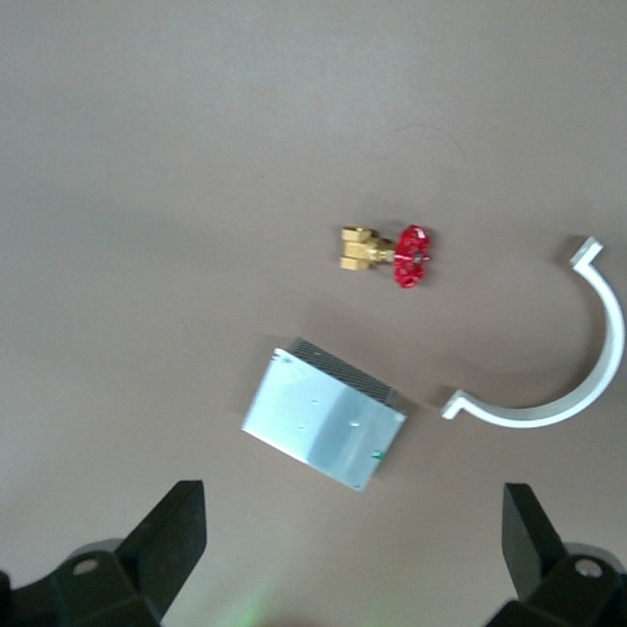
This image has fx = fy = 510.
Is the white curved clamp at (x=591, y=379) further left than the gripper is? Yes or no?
no

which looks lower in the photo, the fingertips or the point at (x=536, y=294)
the fingertips

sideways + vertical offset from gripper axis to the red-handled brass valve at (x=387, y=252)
right 11 millimetres, up 94 millimetres

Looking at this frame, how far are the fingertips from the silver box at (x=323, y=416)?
305 millimetres

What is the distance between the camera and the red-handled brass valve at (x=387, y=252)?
421 millimetres

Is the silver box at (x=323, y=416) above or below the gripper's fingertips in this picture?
above

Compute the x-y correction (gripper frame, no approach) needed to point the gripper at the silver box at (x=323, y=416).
left 47 millimetres, down 53 millimetres

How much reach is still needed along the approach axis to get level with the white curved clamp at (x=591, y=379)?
274 millimetres

